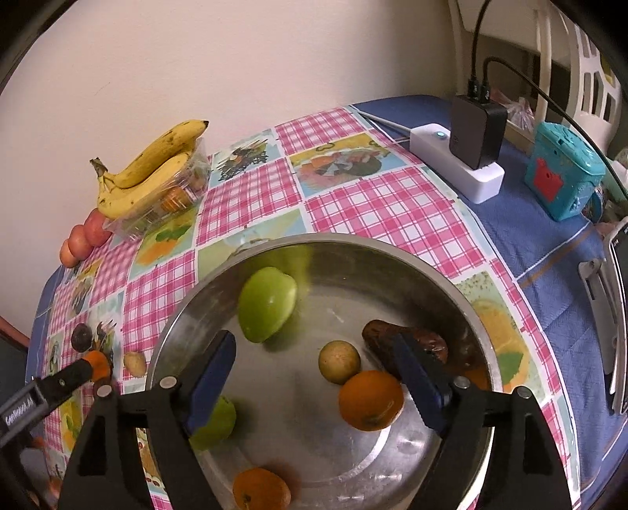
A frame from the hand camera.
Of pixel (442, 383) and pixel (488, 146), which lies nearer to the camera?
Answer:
That's pixel (442, 383).
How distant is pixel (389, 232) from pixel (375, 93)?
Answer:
About 345mm apart.
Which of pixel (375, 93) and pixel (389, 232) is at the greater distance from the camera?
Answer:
Pixel (375, 93) sits farther back.
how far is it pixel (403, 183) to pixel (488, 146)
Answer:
Approximately 94mm.
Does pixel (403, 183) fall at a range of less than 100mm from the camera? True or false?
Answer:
False.
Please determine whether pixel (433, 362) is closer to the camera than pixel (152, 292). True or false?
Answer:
True.
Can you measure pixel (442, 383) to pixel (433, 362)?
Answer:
Just about 12mm.
